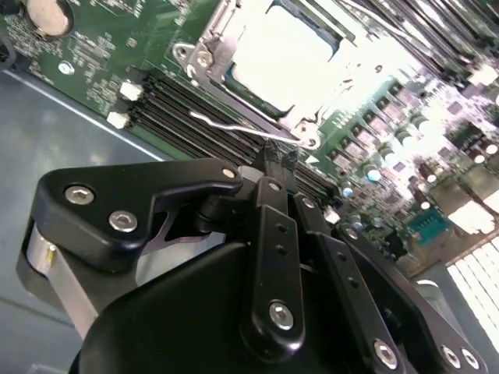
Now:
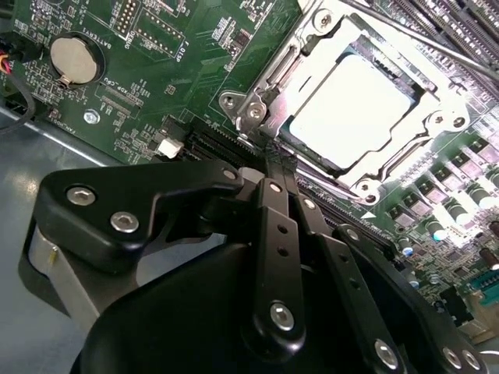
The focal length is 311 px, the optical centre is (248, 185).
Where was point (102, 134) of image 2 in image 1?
[76, 84]
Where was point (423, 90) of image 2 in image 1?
[342, 38]
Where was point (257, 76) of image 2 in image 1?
[203, 29]
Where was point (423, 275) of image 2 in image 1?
[368, 219]
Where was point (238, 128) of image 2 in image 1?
[189, 76]
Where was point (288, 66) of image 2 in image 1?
[226, 18]
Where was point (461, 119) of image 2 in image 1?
[380, 67]
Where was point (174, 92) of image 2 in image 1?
[135, 44]
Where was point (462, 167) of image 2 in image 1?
[385, 110]
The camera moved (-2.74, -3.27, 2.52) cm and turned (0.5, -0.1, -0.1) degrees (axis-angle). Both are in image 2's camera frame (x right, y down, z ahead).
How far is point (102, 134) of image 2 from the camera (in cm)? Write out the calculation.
Match in image 1: (76, 84)
Lens distortion: small
With the camera's turn undone = (76, 84) rotated by (-0.5, 0.1, 0.1) degrees = (77, 87)
Shift in y = 87 - 134 = -47 px
Pixels from centre = 87 - 185 = -98 px
Depth = (focal length * move down - pixels from centre * move ahead) / shift = (311 * (-3.27) - (-98) * 2.52) / (-47) = (-1016.97 - (-246.96)) / (-47) = -770.01 / (-47) = 16.4 cm
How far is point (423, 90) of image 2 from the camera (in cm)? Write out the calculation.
Match in image 1: (342, 38)
Lens distortion: small
With the camera's turn undone = (342, 38) rotated by (-0.5, 0.1, 0.1) degrees = (342, 41)
Shift in x = 342 - 423 = -81 px
Pixels from centre = 342 - 248 = 94 px
Depth = (focal length * move right - pixels from centre * move ahead) / shift = (311 * (-2.74) - 94 * 2.52) / (-81) = (-852.14 - 236.88) / (-81) = -1089.02 / (-81) = 13.4 cm
